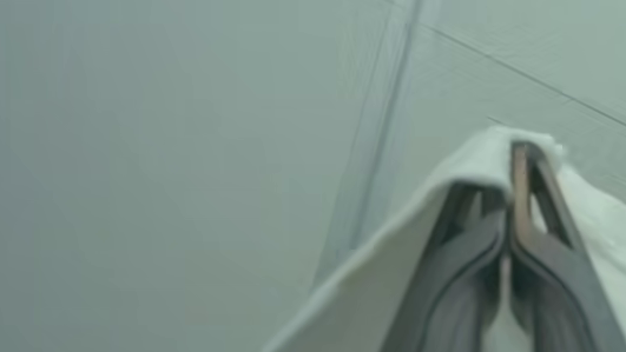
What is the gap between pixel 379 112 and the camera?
719mm

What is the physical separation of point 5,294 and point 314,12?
418 mm

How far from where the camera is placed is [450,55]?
0.75 meters

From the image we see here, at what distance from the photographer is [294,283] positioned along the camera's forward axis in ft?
2.29

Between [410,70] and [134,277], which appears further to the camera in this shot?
[410,70]

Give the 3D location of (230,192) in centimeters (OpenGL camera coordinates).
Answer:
(-8.5, -1.6, -68.3)

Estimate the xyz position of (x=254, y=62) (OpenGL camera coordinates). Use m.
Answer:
(-0.064, 0.130, -0.694)

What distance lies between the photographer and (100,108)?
0.65 metres

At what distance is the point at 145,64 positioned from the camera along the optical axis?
661 millimetres

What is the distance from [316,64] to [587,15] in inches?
17.91

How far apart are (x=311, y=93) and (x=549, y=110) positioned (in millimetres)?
353

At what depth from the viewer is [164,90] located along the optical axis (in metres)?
0.67

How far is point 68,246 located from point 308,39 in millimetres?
326

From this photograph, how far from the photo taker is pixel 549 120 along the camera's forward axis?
0.79 meters

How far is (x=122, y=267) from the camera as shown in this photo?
651 mm

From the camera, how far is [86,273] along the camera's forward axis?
2.103 feet

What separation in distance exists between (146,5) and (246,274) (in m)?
0.31

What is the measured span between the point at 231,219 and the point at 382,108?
0.21 metres

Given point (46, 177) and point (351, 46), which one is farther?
point (351, 46)

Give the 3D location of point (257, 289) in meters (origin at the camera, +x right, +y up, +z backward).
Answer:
(-0.056, -0.123, -0.687)
